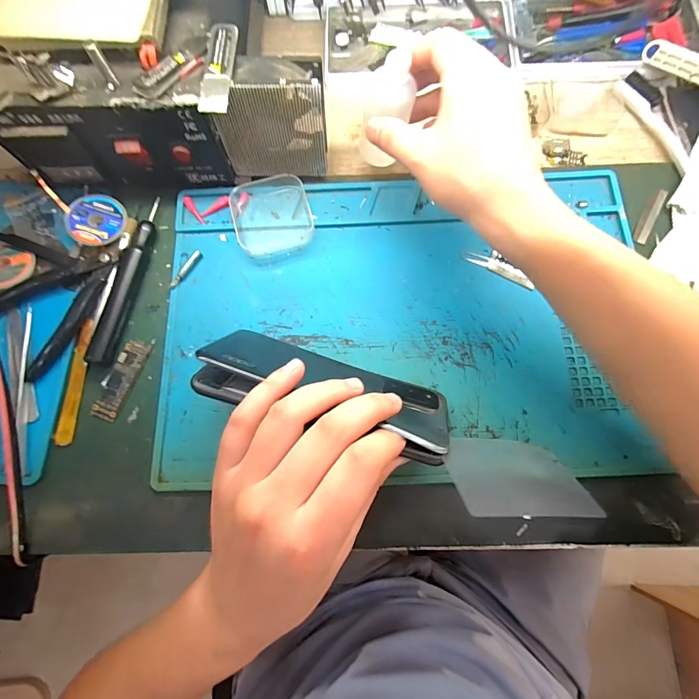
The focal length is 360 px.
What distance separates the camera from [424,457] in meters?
0.207

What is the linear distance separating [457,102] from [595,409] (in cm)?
22.9

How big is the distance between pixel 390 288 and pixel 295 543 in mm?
201

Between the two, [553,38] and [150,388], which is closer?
[150,388]

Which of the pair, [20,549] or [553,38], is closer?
[20,549]

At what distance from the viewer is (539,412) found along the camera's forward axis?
26.7 centimetres

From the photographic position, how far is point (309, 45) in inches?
14.43

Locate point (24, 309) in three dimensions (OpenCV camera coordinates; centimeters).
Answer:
(-26.1, -3.2, 29.1)

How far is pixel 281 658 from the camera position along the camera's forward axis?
36.4 cm

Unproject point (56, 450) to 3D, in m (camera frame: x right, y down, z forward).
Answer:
(-0.217, 0.075, 0.269)

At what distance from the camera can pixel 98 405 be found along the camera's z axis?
27.5 cm

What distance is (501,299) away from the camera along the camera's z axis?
287mm

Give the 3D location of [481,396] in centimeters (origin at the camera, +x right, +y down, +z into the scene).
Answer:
(9.8, 3.5, 27.1)

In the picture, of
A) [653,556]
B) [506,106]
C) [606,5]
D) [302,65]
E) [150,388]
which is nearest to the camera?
[506,106]

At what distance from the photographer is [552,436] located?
10.30 inches

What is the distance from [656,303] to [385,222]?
19.8cm

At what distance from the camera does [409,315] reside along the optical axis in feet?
0.948

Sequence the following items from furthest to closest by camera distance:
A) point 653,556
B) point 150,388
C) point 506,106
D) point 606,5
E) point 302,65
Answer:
point 653,556
point 606,5
point 150,388
point 302,65
point 506,106

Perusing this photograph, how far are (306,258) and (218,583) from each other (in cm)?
23.2

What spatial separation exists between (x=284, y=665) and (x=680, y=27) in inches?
28.28

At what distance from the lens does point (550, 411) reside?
267mm

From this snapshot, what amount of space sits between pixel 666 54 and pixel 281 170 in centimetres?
35.0
